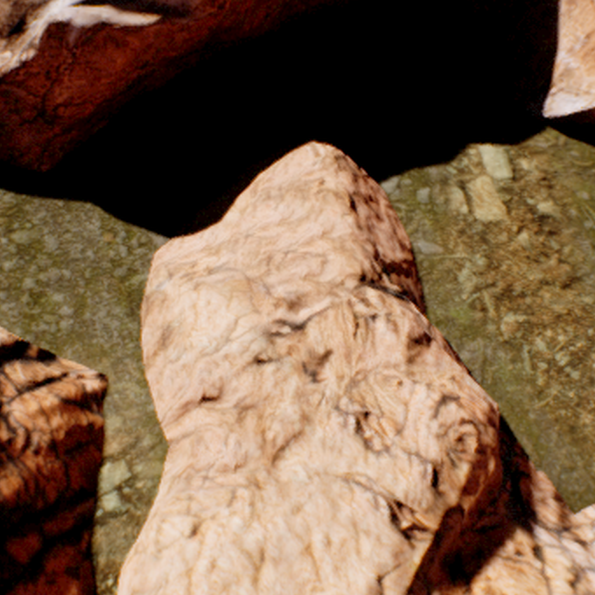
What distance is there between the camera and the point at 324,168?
2056 cm

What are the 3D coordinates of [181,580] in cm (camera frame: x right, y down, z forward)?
(-266, 636, 1309)

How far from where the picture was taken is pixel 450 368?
53.6 ft

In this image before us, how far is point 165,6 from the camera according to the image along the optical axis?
1936 centimetres

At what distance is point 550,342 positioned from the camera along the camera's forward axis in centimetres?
2056

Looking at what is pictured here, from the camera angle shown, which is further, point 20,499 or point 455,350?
point 455,350

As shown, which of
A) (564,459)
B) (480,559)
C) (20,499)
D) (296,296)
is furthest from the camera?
(564,459)

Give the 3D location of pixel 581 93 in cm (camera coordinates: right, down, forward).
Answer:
(1321, -958, 2590)

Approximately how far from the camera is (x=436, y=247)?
2208 cm

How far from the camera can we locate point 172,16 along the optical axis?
63.8 ft

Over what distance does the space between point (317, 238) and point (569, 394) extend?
10080mm

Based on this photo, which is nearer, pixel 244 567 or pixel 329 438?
pixel 244 567

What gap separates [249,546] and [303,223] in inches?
394

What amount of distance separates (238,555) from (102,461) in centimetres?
465

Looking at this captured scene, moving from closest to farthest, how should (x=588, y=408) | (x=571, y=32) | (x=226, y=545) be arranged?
(x=226, y=545)
(x=588, y=408)
(x=571, y=32)

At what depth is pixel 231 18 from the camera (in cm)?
2158

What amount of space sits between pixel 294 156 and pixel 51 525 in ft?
48.3

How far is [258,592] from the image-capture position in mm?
13027

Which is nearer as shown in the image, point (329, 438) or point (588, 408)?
point (329, 438)

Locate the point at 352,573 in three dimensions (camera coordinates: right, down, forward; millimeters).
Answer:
(1236, 6233, 13271)

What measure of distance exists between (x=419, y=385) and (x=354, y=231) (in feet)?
19.8

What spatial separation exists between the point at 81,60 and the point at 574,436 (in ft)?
66.3

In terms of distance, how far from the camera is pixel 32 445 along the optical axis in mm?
13705
